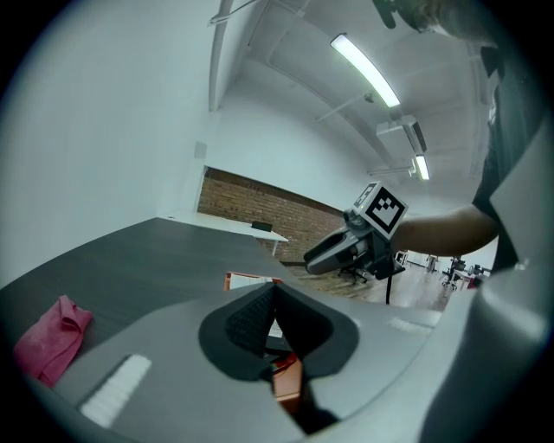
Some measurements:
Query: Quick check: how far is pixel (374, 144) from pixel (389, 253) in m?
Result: Roughly 3.38 m.
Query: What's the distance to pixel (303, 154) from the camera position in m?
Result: Looks like 2.03 m.
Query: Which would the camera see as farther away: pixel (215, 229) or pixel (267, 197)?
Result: The more distant is pixel (267, 197).
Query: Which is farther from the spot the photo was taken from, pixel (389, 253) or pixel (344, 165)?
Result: Pixel (344, 165) lies farther out.
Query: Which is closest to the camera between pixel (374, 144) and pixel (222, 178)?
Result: Pixel (222, 178) is nearer.
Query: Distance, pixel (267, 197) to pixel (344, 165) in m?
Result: Best guess: 1.85 m.
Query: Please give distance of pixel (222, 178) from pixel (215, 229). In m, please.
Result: Straight line: 1.05 m.
